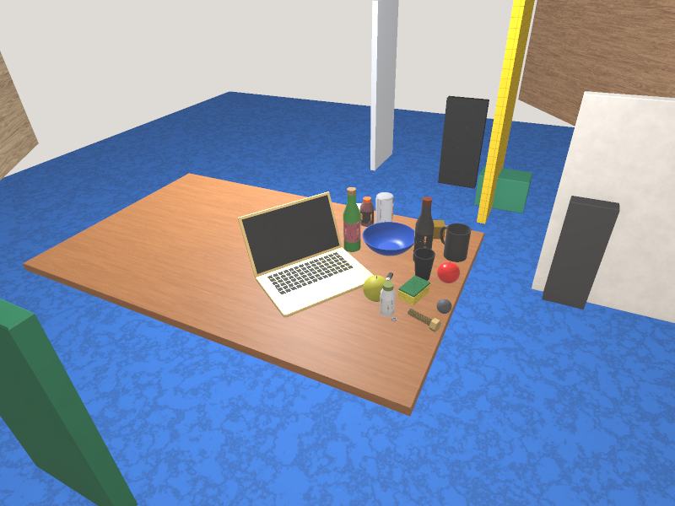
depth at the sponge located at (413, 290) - 1.3 meters.
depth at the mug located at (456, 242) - 1.5 meters.
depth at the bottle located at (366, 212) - 1.7 meters.
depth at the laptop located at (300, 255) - 1.5 meters.
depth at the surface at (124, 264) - 1.5 meters.
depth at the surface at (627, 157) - 2.1 meters.
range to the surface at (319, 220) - 1.5 meters.
